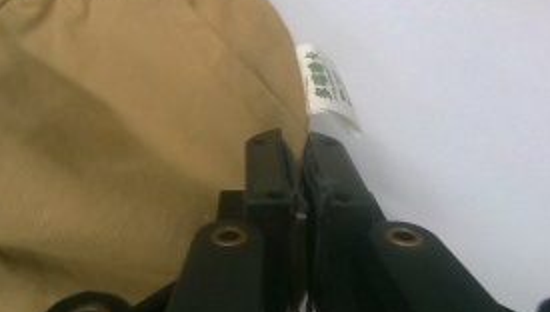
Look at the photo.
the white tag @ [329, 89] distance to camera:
163 mm
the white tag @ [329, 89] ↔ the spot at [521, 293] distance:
94 mm
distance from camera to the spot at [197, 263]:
66 mm
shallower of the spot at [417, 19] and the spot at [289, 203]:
the spot at [289, 203]
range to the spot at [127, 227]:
116 mm
